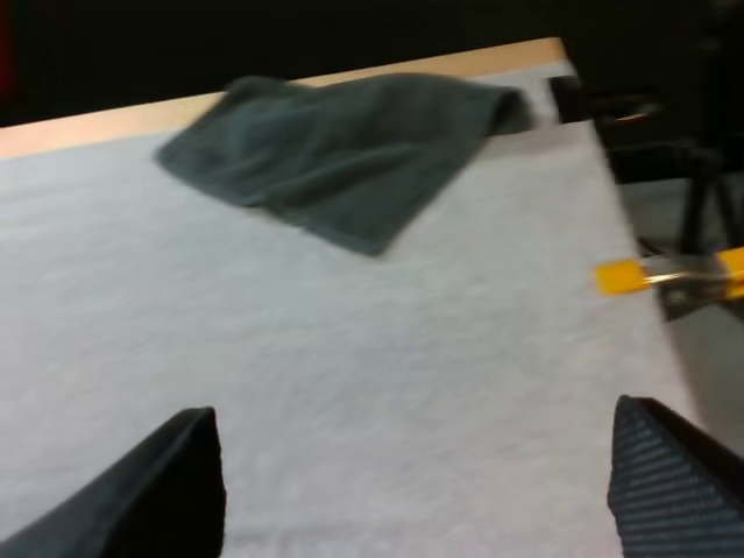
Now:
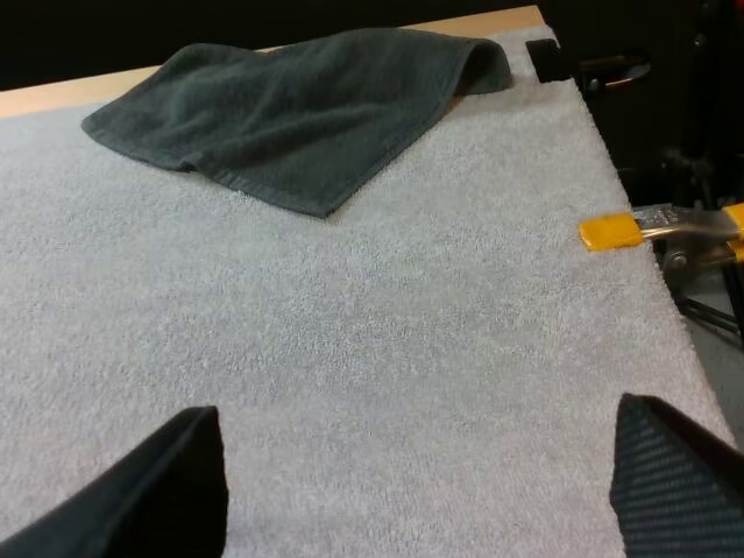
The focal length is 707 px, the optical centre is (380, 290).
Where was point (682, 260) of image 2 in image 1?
[683, 298]
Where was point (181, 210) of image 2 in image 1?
[249, 245]
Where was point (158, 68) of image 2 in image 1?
[216, 99]
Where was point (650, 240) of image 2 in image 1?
[655, 285]
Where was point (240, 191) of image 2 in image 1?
[300, 229]
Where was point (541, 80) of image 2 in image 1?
[562, 120]
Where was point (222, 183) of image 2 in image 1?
[284, 220]
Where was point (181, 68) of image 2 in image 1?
[236, 102]
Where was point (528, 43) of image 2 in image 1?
[550, 80]
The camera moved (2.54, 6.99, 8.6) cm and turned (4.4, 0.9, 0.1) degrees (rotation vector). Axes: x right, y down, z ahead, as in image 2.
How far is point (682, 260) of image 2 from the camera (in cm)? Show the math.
In image 1: (683, 298)
Lens distortion: small
With the camera's turn undone = (683, 298) rotated by (-4.4, -0.9, -0.1) degrees = (671, 352)
Shift in y = 352 - 260 = 92 px
Pixels from centre = 352 - 290 = 62 px
Depth = (focal length * move down - pixels from centre * move ahead) / shift = (707 * 6.99 - 62 * 8.6) / 92 = (4941.93 - 533.2) / 92 = 4408.73 / 92 = 47.9 cm
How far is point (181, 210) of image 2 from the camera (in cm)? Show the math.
In image 1: (249, 245)
Lens distortion: small
With the camera's turn undone = (249, 245) rotated by (-4.4, -0.9, -0.1) degrees = (238, 300)
Shift in y = 300 - 210 = 90 px
Pixels from centre = 300 - 290 = 10 px
Depth = (focal length * move down - pixels from centre * move ahead) / shift = (707 * 6.99 - 10 * 8.6) / 90 = (4941.93 - 86) / 90 = 4855.93 / 90 = 54.0 cm
